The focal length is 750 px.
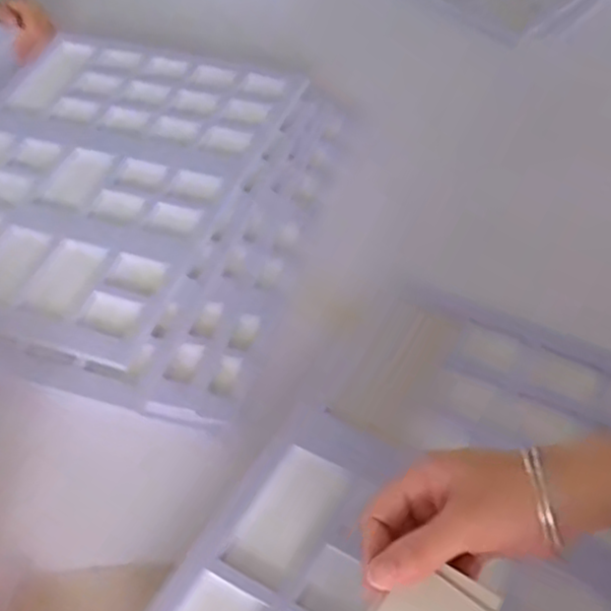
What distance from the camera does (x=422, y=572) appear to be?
0.368m

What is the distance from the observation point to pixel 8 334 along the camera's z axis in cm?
70.8

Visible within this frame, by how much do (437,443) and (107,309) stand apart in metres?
0.326

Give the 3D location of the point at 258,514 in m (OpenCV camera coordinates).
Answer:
(-0.033, 0.152, 0.550)

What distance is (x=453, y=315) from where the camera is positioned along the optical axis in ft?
2.118

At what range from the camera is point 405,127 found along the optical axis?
1.195 m

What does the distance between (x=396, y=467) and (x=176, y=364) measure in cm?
23.2

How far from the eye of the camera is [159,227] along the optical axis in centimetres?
76.8

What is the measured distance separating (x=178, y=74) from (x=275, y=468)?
21.37 inches

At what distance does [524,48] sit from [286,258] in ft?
1.606

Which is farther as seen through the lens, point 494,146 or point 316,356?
point 494,146

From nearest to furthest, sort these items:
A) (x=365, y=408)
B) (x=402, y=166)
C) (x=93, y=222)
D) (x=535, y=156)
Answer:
1. (x=365, y=408)
2. (x=93, y=222)
3. (x=402, y=166)
4. (x=535, y=156)

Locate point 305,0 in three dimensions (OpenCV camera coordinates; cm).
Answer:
(0.3, -46.2, 115.7)

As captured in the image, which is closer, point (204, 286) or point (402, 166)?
point (204, 286)

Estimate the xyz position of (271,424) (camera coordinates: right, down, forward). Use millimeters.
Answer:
(-29, 104, 662)

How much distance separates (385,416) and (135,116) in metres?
0.477

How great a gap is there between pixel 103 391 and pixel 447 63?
697 millimetres

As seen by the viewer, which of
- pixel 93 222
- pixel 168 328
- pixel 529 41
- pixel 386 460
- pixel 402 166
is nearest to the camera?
pixel 386 460

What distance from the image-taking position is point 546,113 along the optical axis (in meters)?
1.039

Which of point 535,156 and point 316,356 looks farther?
point 535,156

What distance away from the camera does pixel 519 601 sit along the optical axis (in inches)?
18.74

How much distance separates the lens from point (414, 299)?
0.663 m

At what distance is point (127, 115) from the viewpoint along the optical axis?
2.903 feet
